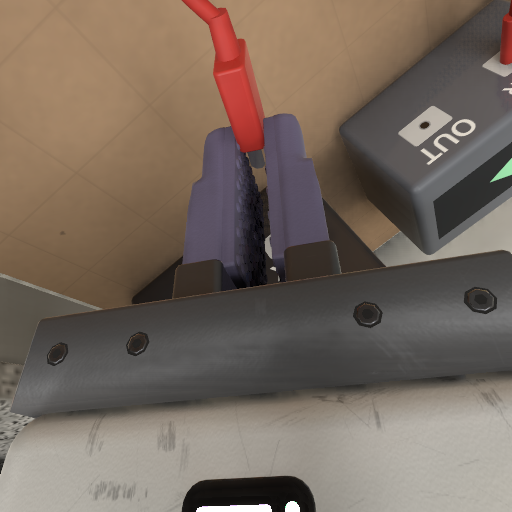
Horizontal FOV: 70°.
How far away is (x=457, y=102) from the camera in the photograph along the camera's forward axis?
7.87 inches

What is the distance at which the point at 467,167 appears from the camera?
7.72 inches

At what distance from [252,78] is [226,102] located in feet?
0.037

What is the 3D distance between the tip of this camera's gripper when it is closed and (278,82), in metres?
0.093

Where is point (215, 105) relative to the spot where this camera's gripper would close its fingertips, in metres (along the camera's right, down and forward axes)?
(-0.023, -0.047, 0.062)

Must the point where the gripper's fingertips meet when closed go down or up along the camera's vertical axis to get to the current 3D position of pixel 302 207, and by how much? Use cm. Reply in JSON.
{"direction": "down", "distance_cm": 2.0}

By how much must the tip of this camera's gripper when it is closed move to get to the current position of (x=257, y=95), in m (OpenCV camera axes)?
(-0.002, -0.015, -0.021)

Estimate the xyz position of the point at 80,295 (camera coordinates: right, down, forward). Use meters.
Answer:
(-0.116, 0.026, 0.241)

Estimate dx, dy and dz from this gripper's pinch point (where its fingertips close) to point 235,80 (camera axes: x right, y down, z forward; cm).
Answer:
(-0.8, -1.3, -3.5)

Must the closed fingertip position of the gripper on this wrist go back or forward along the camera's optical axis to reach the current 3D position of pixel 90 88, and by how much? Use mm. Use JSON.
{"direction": "forward", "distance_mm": 31}

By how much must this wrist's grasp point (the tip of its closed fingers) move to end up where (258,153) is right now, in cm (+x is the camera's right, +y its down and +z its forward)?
(-0.2, -0.1, -1.3)

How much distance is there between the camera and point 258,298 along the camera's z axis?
0.227ft

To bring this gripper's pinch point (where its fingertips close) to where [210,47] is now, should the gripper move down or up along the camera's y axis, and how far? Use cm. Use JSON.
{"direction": "up", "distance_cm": 6.5}

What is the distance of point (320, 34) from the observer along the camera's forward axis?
0.188m

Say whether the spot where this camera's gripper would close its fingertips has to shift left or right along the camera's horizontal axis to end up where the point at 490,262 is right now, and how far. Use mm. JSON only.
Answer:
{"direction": "right", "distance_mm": 38}

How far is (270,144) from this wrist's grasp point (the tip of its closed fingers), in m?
0.024

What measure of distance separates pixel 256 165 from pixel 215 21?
0.043 m

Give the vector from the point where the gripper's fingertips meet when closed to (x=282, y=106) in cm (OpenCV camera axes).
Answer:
(1.3, -5.4, 8.0)

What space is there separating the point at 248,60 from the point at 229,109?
14 millimetres

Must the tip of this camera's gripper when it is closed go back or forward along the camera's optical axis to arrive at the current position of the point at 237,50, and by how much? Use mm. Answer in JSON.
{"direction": "back", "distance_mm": 35}
